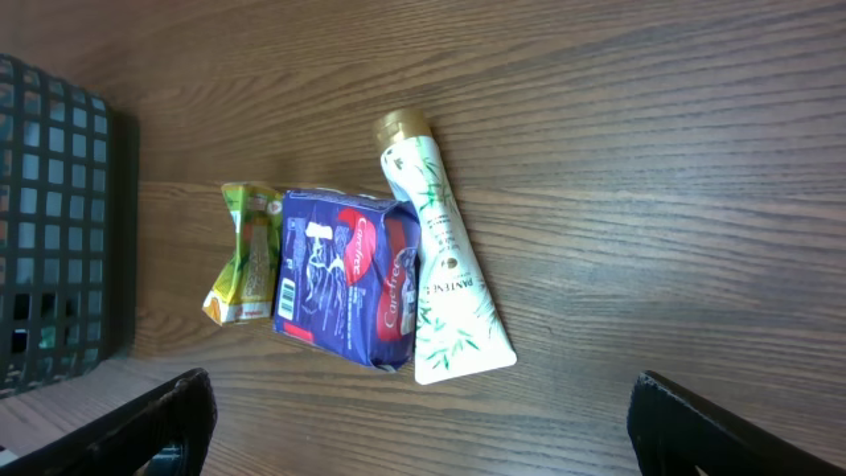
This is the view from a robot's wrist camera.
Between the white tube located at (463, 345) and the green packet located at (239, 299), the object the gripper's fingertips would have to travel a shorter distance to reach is the white tube.
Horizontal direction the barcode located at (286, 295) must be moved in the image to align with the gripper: right.
